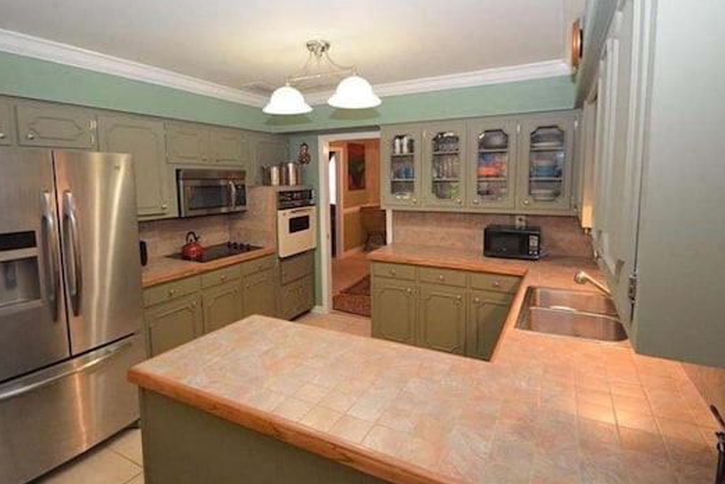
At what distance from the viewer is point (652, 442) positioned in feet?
3.65

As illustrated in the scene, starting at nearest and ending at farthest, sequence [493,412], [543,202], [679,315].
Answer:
[679,315]
[493,412]
[543,202]

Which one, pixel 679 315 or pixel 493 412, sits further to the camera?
pixel 493 412

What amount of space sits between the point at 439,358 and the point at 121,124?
2.75m

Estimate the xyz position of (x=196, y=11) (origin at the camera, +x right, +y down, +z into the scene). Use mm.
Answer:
(-854, -1182, 2005)

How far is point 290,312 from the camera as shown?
4331 mm

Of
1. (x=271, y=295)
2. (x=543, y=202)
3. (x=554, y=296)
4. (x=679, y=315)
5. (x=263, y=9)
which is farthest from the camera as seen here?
(x=271, y=295)

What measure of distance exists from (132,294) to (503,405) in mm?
2279

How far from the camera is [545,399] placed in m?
1.30

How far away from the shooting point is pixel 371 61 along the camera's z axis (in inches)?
116

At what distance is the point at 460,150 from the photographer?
3.51 m

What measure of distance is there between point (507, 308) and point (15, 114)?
136 inches

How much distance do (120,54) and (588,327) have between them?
3.37 m

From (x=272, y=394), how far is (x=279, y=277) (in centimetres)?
286

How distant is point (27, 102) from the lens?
2.33 meters

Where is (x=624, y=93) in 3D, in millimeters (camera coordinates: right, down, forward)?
(654, -372, 1016)

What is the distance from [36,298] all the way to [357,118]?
2824 millimetres

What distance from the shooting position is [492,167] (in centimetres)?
346

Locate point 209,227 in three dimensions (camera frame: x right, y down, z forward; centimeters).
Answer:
(-156, -15, 406)

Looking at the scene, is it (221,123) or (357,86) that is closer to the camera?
(357,86)

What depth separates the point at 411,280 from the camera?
3458 millimetres

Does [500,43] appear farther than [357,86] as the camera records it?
Yes

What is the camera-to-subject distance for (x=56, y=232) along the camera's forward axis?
82.0 inches
